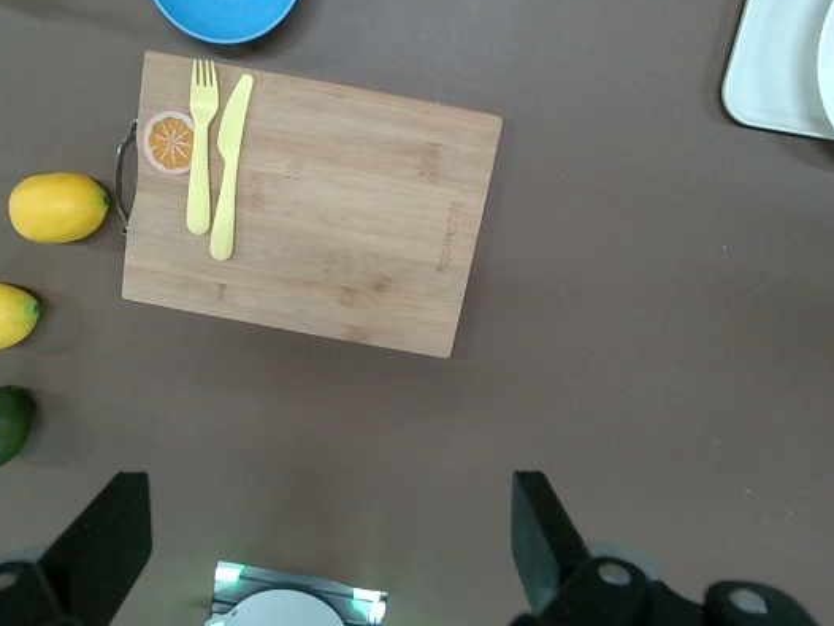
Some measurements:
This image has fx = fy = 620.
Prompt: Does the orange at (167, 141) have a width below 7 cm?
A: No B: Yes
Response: B

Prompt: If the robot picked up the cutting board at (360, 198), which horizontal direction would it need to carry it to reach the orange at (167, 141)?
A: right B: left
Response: B

